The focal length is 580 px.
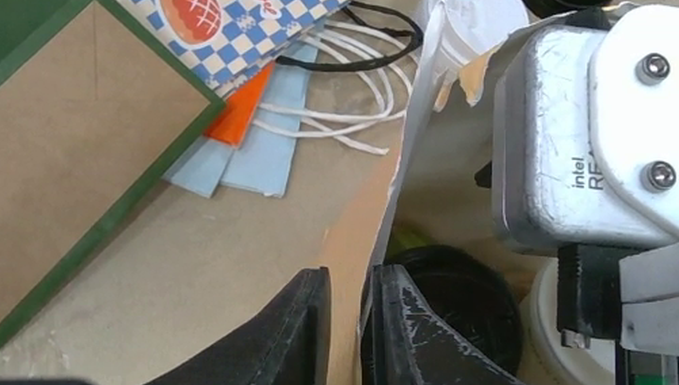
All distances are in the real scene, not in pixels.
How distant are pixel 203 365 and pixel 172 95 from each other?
1.005 feet

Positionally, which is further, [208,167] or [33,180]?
[208,167]

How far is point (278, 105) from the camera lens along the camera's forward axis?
0.418 metres

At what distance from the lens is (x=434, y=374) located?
7.9 cm

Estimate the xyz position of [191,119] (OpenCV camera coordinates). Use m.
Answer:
(-0.092, -0.046, 0.373)

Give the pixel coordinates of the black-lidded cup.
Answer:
(458, 304)

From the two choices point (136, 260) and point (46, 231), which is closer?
point (46, 231)

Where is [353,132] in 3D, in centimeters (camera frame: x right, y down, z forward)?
(1.1, -4.5, 43.5)

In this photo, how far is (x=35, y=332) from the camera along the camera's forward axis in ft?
1.191

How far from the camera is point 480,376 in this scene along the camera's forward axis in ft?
0.257

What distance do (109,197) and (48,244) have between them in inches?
1.69

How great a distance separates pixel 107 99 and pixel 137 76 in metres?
0.022

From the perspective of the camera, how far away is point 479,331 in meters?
0.305

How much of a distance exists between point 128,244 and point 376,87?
209 millimetres

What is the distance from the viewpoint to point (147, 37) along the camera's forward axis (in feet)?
1.183

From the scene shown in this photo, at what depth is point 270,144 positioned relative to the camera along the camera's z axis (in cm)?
41.4

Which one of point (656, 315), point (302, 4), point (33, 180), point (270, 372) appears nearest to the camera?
point (270, 372)

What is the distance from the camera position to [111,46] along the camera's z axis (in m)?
0.355
